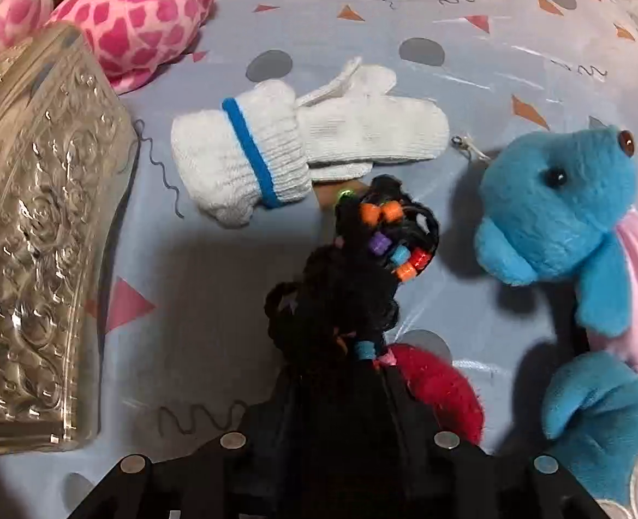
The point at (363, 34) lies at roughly 20.1 cm from the camera.
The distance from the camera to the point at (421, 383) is 11.0 cm.
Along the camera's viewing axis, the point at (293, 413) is 8.8 cm out.
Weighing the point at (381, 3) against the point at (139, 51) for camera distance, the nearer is the point at (139, 51).
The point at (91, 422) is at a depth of 10.8 cm.
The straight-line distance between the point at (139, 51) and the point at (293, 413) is 21.7 cm.
